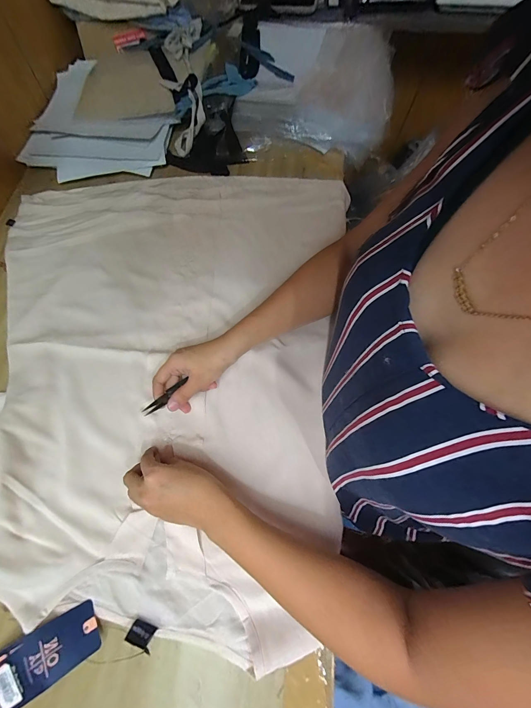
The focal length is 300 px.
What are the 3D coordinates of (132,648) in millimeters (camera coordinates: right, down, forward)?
(-135, 291, 276)

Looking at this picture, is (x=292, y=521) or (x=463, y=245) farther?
(x=292, y=521)

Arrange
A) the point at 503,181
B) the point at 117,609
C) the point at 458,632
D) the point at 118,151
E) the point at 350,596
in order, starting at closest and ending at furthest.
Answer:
the point at 503,181
the point at 458,632
the point at 350,596
the point at 117,609
the point at 118,151

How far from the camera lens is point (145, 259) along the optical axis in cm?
46.4

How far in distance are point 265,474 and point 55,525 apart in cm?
25.0

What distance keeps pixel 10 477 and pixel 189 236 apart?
0.416 metres

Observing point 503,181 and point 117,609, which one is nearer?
point 503,181

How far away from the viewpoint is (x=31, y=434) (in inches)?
13.25

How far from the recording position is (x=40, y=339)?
1.303ft

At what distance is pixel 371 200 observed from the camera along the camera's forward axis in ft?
2.757

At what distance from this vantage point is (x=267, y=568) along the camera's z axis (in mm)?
256

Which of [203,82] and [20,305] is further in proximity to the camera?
[203,82]

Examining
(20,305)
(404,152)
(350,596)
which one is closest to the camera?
(350,596)

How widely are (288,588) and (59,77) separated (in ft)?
3.193

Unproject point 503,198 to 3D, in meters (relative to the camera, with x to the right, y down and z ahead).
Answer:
(0.124, -0.083, 0.174)

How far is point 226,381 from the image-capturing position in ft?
1.291

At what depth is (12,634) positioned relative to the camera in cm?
28.2

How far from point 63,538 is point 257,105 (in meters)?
0.726

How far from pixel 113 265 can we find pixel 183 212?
0.152 metres

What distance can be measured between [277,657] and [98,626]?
184 millimetres

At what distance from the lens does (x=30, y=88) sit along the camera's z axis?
0.637m

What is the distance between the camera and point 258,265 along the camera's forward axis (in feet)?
1.574

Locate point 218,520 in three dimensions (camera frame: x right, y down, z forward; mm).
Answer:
(-48, 157, 273)
